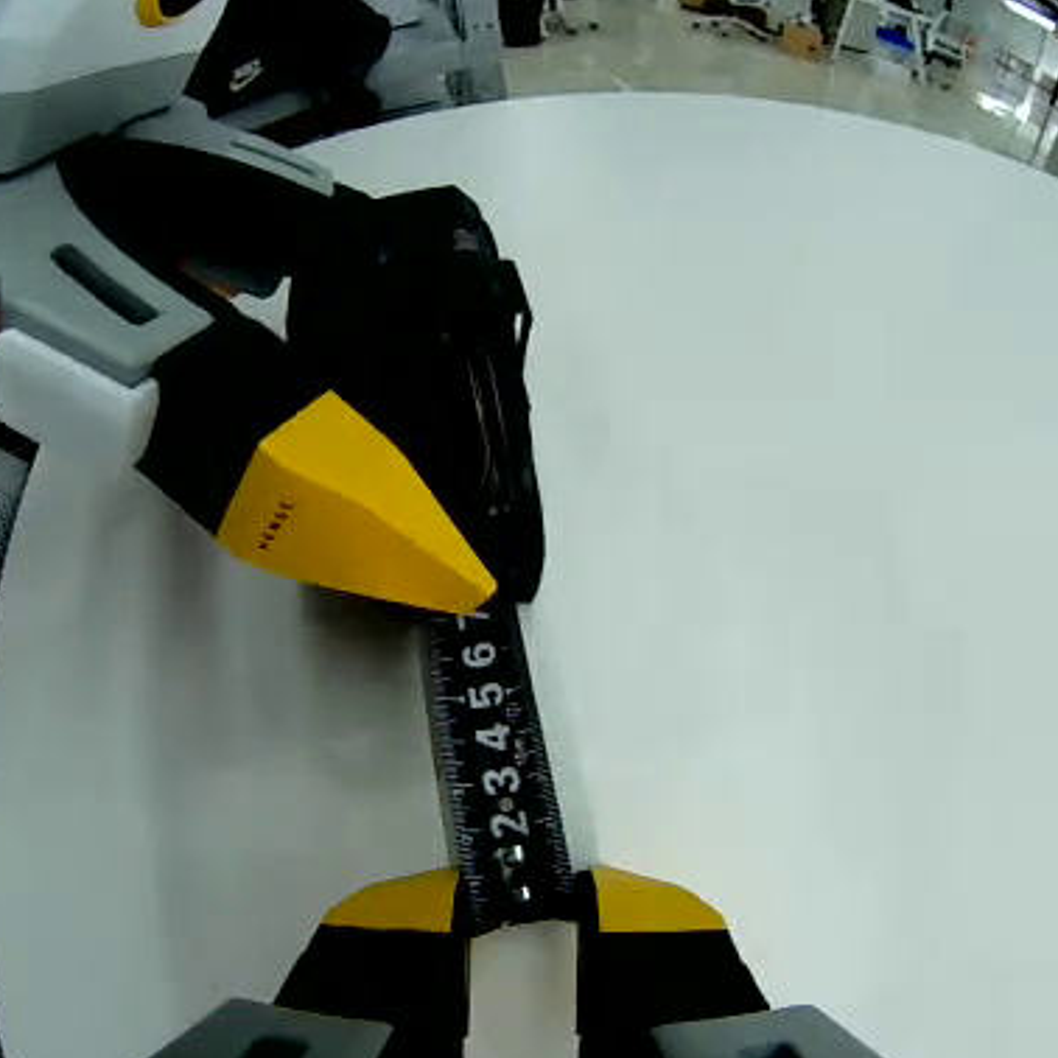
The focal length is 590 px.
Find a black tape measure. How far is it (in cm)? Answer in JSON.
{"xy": [505, 827], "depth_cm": 10.9}
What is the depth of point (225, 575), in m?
0.166
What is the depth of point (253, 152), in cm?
13.1
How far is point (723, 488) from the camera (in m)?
0.165
